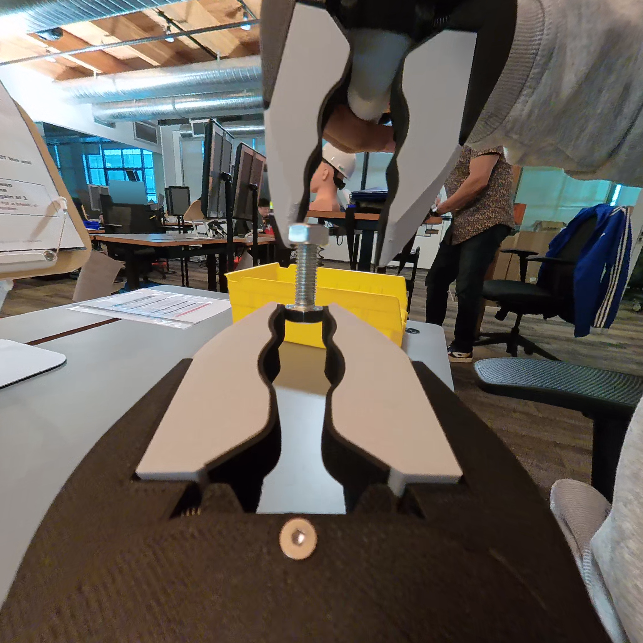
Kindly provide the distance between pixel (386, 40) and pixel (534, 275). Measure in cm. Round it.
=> 428 centimetres
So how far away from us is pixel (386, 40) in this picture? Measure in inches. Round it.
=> 6 inches
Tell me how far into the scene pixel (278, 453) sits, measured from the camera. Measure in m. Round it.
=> 0.08 metres
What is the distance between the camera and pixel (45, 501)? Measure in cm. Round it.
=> 20 centimetres
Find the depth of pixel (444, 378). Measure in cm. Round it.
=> 44 centimetres
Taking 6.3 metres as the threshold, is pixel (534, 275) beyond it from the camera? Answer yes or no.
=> no
